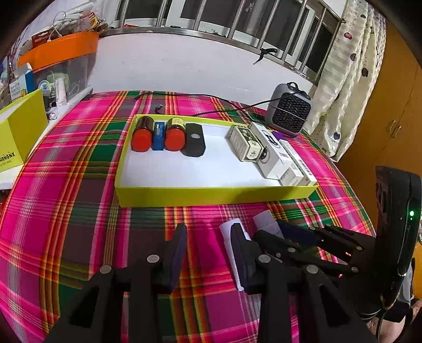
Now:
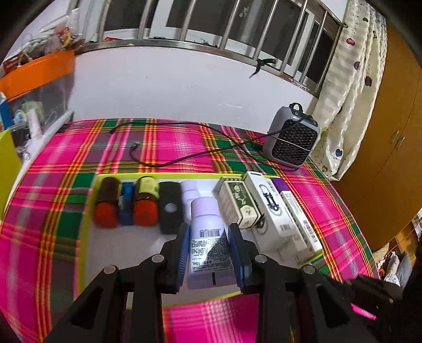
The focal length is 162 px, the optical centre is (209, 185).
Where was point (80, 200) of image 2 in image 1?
[114, 137]
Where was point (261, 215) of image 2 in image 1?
[264, 148]
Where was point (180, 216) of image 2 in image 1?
[202, 142]
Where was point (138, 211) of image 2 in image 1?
[170, 136]
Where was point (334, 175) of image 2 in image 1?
[332, 157]
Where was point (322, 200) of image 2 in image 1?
[317, 162]
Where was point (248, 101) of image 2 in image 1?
[252, 84]
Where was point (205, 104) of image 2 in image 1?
[214, 86]
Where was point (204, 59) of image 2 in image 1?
[213, 46]
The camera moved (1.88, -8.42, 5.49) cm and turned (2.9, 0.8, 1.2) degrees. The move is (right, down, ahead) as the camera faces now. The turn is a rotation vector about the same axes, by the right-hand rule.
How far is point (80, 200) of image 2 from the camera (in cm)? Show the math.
Match in image 1: (114, 137)
Lens distortion: too large to triangulate
Depth ~ 17.2 cm
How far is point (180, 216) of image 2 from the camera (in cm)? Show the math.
Match in image 1: (202, 142)
Lens distortion: small
With the camera's turn undone = (202, 142) rotated by (-2.9, -0.8, -1.2) degrees = (199, 151)
Parallax in y = 151 - 216 = -65 px
Pixels from centre = 151 - 185 = -34 px
Depth = (focal length * move down - pixels from centre * move ahead) / parallax = (162 * (-8.42) - (-34) * 5.49) / (-65) = (-1364.04 - (-186.66)) / (-65) = -1177.38 / (-65) = 18.1 cm
